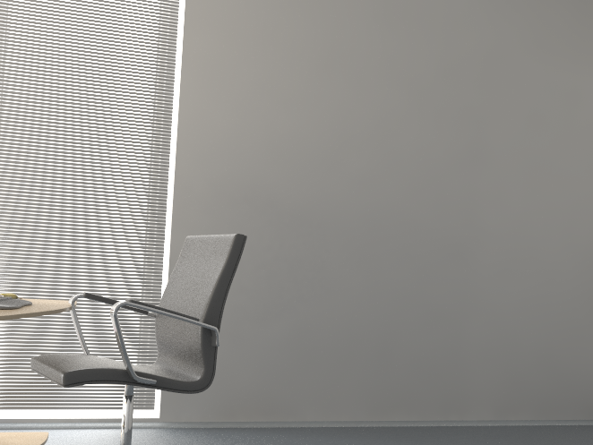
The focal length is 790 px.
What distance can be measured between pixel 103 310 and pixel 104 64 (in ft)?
4.58

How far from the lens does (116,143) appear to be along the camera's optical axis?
4585 mm

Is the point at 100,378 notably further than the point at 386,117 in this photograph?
No

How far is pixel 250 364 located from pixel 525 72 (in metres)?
2.66

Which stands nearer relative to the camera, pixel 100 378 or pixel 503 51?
pixel 100 378

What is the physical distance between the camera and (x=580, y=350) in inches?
210

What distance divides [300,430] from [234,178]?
1529mm

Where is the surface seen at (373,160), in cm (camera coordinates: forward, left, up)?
(496, -48, 38)

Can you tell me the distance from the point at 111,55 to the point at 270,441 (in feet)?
7.70

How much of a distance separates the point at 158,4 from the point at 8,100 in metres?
1.02

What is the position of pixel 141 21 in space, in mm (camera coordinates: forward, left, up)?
(4665, 886, 1157)

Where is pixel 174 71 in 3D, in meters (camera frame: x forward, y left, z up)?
(4.70, 0.71, 0.88)

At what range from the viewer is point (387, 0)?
5.05 m

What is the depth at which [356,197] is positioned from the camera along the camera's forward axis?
4.92 meters

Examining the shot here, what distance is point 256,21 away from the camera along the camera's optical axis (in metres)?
4.79

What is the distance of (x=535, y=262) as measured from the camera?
526 centimetres

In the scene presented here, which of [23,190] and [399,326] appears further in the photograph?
[399,326]

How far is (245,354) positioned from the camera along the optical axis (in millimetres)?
4669

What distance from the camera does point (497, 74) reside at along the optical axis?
17.2 ft

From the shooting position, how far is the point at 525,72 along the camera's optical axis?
5310 mm

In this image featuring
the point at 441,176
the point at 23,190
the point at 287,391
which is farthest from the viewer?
the point at 441,176

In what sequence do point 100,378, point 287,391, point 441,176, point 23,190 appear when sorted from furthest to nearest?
point 441,176, point 287,391, point 23,190, point 100,378

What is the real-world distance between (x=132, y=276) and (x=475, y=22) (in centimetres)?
273
